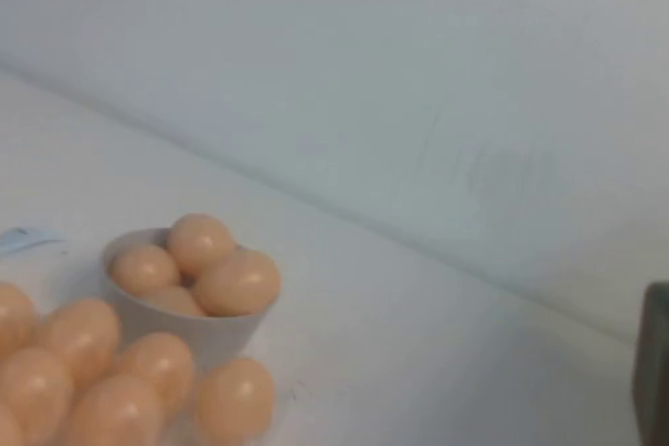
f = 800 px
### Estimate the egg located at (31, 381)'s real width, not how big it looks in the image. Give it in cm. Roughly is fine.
4

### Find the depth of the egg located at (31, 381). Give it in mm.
372

